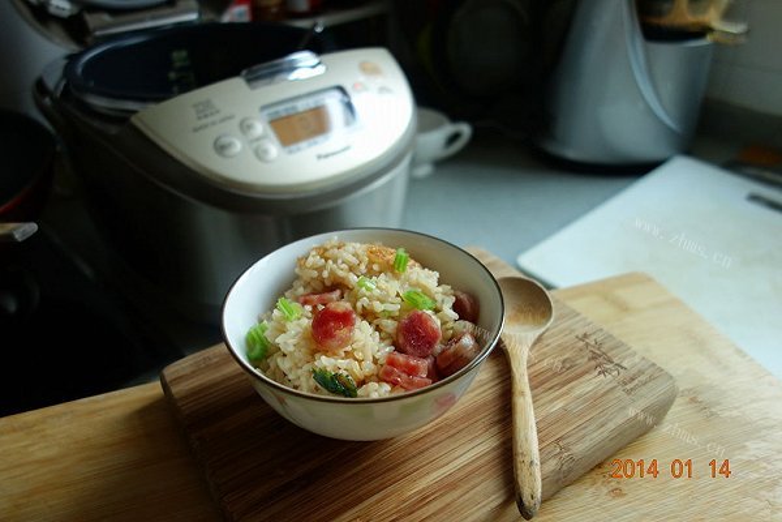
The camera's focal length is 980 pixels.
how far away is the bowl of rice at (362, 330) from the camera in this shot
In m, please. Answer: 0.417m.
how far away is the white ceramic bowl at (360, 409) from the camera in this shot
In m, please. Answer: 0.387m.
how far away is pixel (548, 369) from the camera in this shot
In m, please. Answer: 0.472m.
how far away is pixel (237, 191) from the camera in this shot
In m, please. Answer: 0.486m.
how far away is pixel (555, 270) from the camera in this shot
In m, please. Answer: 0.590m.
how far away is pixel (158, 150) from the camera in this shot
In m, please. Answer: 0.486m.
